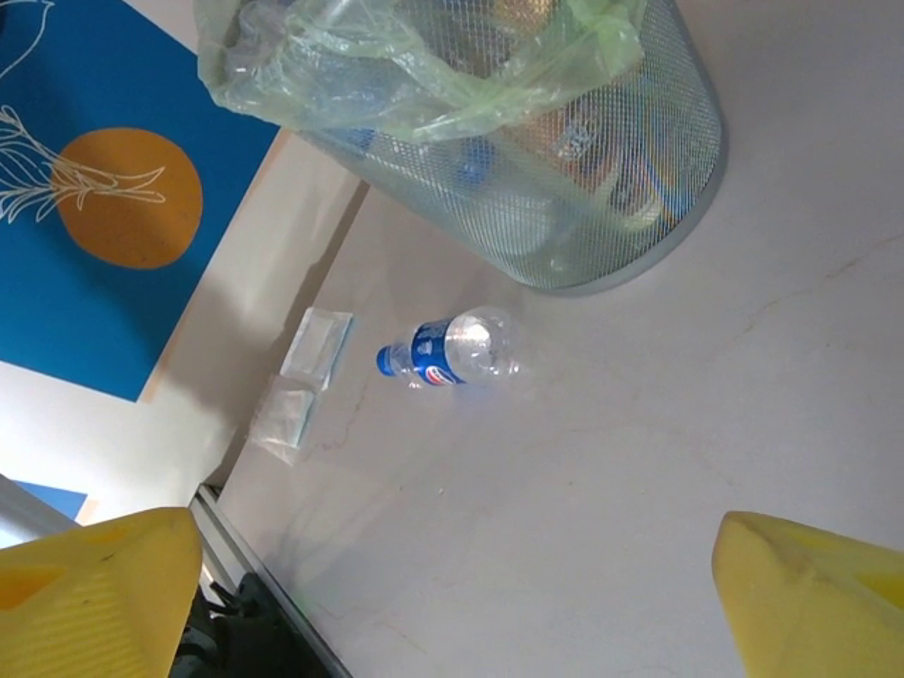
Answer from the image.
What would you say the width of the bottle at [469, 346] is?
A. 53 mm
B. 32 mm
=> A
